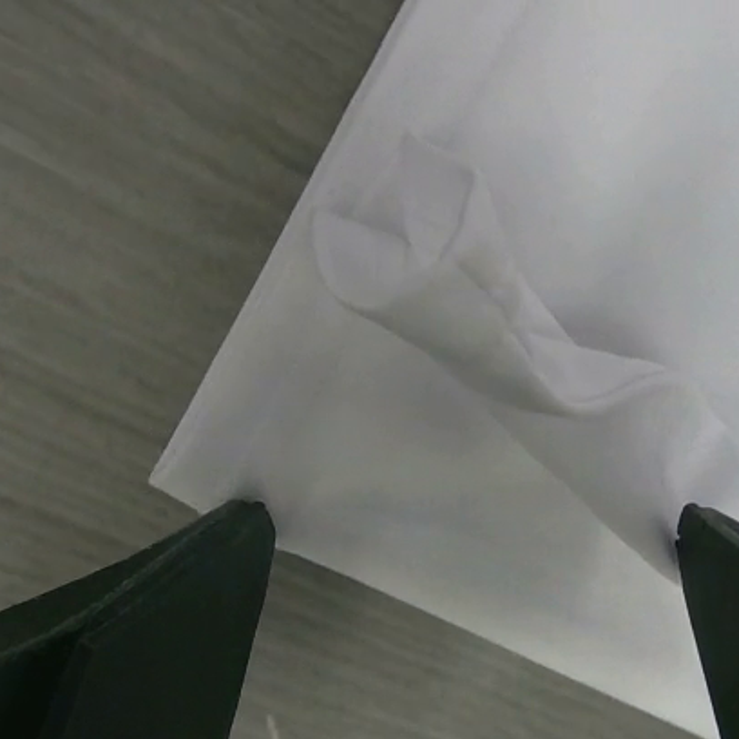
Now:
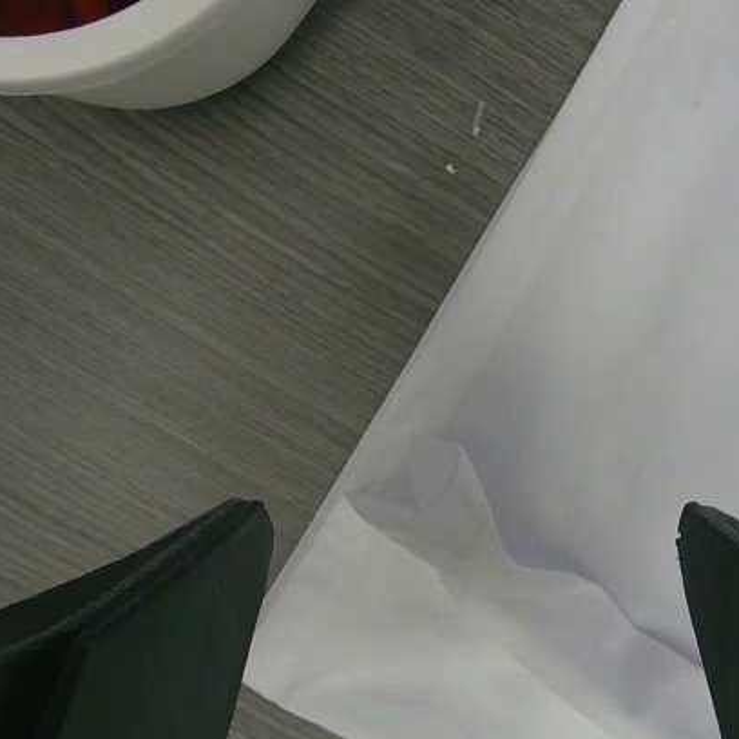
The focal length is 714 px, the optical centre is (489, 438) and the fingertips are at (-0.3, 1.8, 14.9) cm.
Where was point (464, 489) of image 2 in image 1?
[479, 243]
